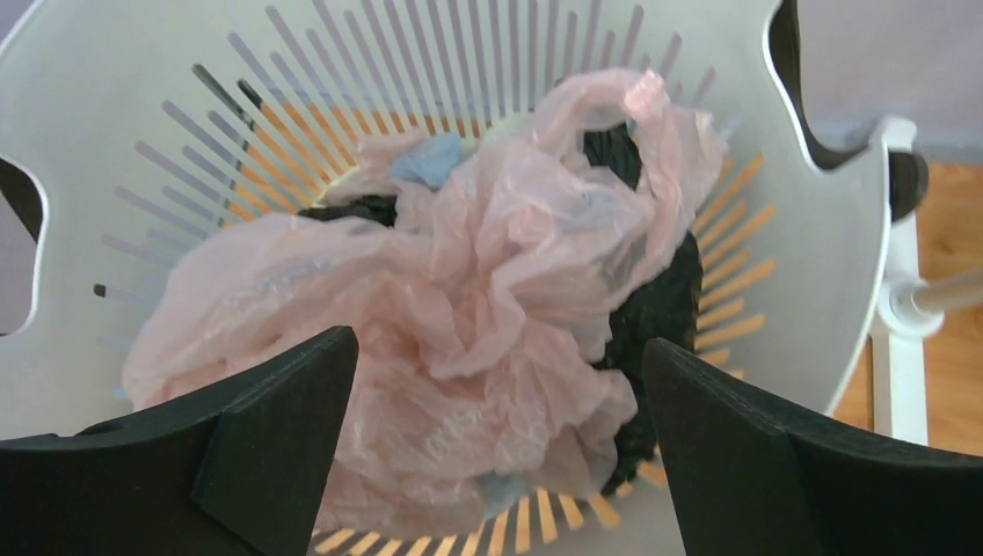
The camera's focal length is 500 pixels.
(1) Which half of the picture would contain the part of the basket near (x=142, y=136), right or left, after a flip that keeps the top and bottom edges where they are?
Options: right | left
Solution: right
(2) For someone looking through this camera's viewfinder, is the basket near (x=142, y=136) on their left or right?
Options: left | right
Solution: left
